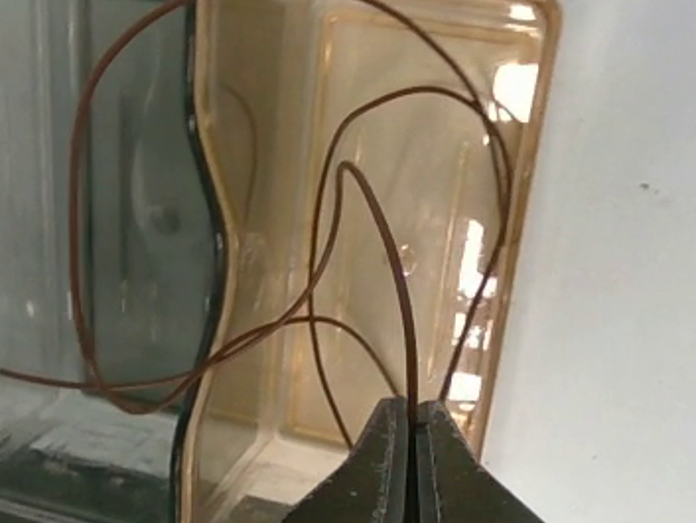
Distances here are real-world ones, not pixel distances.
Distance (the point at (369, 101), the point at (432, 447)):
15.1 cm
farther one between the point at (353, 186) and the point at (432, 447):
the point at (353, 186)
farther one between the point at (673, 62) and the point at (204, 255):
the point at (204, 255)
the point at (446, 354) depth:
25.5 cm
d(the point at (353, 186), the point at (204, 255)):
6.0 cm
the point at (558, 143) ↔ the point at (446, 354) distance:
7.7 cm
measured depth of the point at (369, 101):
24.3 cm
